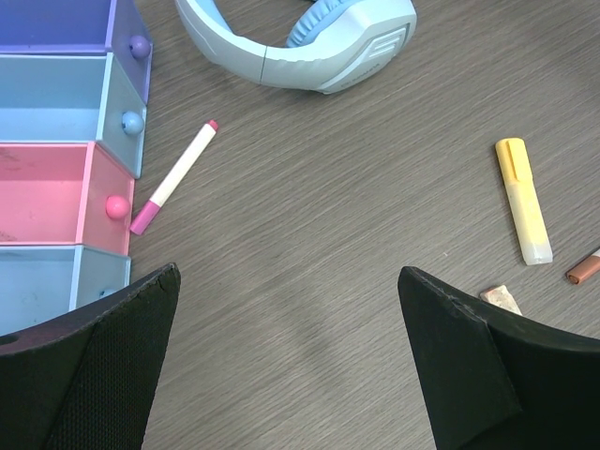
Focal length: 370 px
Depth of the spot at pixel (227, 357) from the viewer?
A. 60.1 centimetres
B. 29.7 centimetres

B.

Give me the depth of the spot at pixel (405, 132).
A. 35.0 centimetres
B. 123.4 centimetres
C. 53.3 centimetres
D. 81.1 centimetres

A.

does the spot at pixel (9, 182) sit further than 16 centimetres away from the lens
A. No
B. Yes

B.

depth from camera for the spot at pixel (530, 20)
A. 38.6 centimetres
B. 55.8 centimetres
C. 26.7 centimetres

A.

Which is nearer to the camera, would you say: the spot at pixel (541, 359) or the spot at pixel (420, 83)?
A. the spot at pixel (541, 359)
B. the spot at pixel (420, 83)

A.

